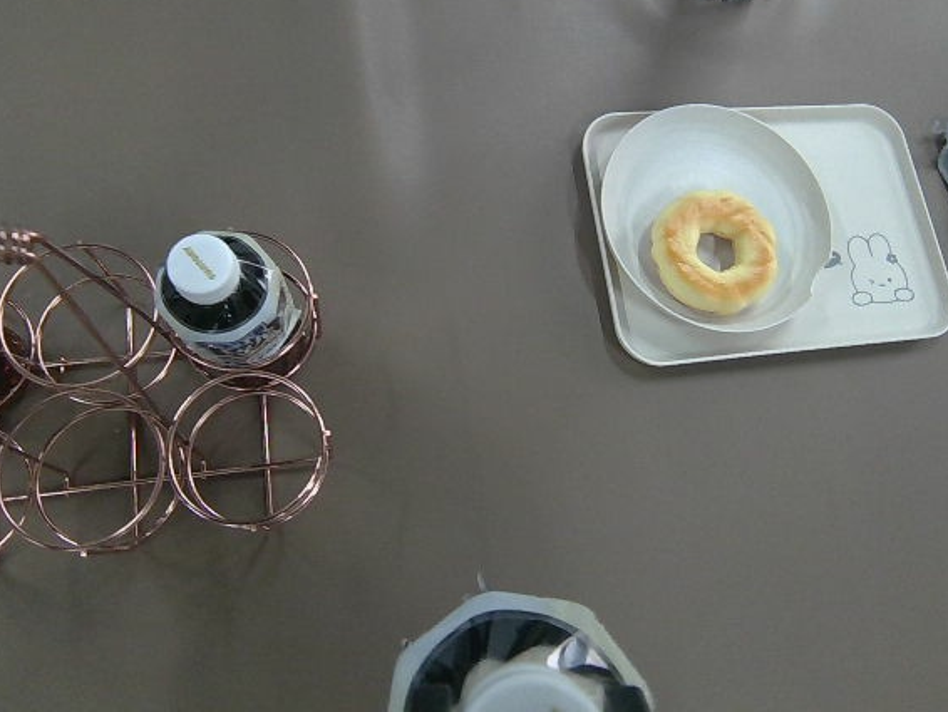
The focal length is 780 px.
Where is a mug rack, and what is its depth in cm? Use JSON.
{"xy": [82, 426], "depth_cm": 52.3}
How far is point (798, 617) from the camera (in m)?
0.569
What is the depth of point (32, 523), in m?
0.500
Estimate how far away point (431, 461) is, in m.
0.556
